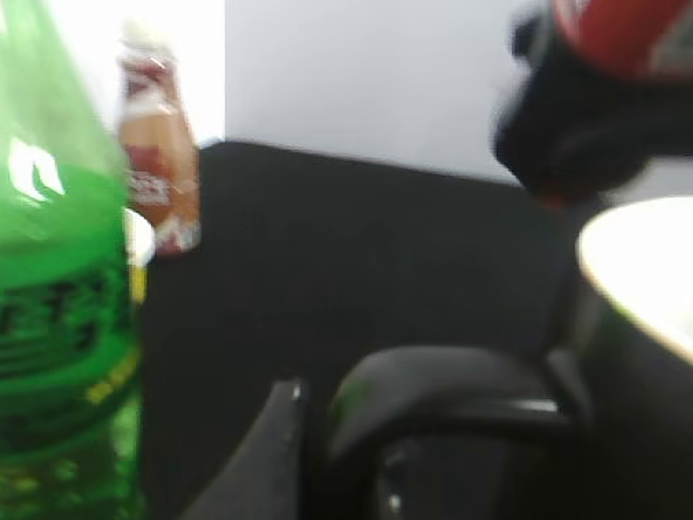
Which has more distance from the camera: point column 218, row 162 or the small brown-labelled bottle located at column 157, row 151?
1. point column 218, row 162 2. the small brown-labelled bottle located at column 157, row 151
1
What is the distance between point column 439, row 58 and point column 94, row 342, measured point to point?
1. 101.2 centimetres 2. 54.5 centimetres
2
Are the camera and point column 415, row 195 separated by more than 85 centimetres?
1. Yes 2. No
2
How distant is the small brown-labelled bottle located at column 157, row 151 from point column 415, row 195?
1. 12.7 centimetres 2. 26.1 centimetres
2
